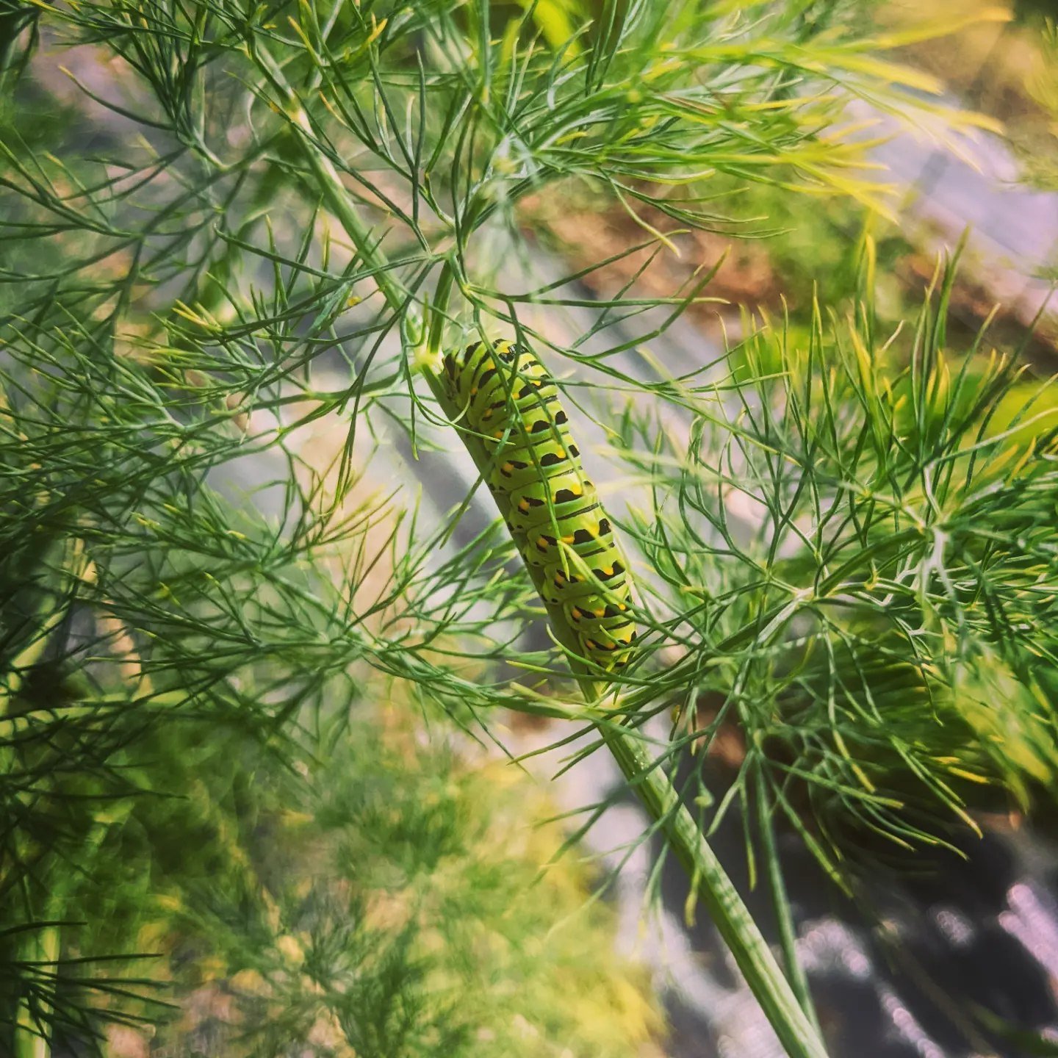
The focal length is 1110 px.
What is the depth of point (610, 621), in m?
0.129
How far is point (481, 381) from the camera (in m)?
0.123
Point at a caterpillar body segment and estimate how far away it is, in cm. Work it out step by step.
Pixel: (545, 494)
Endpoints: (478, 342), (621, 666)
Size in the image = sqrt((621 - 478)^2 + (666 - 342)^2) = 354 px
Real size: about 4.0 cm
Depth = focal length * real size / size in the image = 1110 * 4.0 / 354 = 12.5 cm
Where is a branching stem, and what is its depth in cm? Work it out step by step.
Pixel: (617, 742)
Endpoints: (254, 53), (802, 1053)
Size in the image = sqrt((802 - 254)^2 + (1053 - 53)^2) = 1140 px
Real size: about 12.7 cm
Depth = focal length * real size / size in the image = 1110 * 12.7 / 1140 = 12.4 cm
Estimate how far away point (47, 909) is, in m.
0.168
